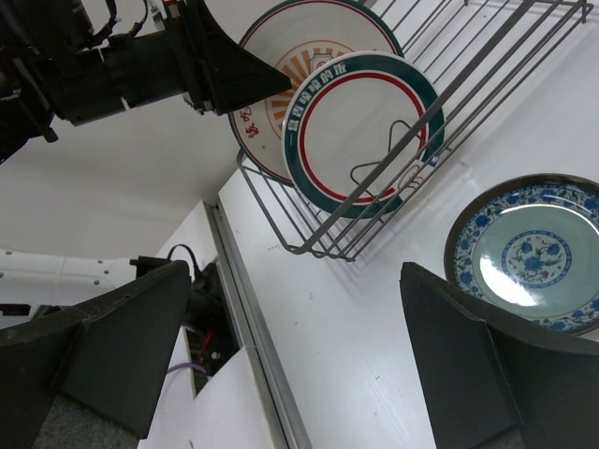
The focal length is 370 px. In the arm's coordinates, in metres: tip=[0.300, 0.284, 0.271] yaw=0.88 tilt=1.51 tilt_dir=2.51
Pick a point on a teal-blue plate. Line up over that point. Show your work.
Teal-blue plate: at (522, 245)
Where the gripper would land: (496, 378)
Error right in the picture ≈ 0.055 m
Error up in the picture ≈ 0.105 m
Picture right, in the arm's axes = (cos(yaw), sin(yaw)) = (cos(0.88), sin(0.88)) = (0.637, 0.771)
Picture up, in the arm's axes = (-sin(yaw), cos(yaw)) = (-0.771, 0.637)
Move = error right · picture right + error up · picture up = 0.055 · (0.637, 0.771) + 0.105 · (-0.771, 0.637) = (-0.046, 0.109) m
Goal = tip + move = (0.300, 0.284) + (-0.046, 0.109) = (0.254, 0.393) m
Distance to move = √((-0.046)² + 0.109²) = 0.118 m
Lined up to begin with (within 0.02 m)? 0.118 ≥ 0.02, so no
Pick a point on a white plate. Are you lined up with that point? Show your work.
White plate: at (298, 36)
Where the gripper would land: (496, 378)
Error right in the picture ≈ -0.042 m
Error up in the picture ≈ 0.288 m
Picture right, in the arm's axes = (cos(yaw), sin(yaw)) = (cos(0.88), sin(0.88)) = (0.637, 0.771)
Picture up, in the arm's axes = (-sin(yaw), cos(yaw)) = (-0.771, 0.637)
Move = error right · picture right + error up · picture up = -0.042 · (0.637, 0.771) + 0.288 · (-0.771, 0.637) = (-0.249, 0.151) m
Goal = tip + move = (0.300, 0.284) + (-0.249, 0.151) = (0.051, 0.435) m
Distance to move = √((-0.249)² + 0.151²) = 0.291 m
Lined up (within 0.02 m)? 0.291 ≥ 0.02, so no
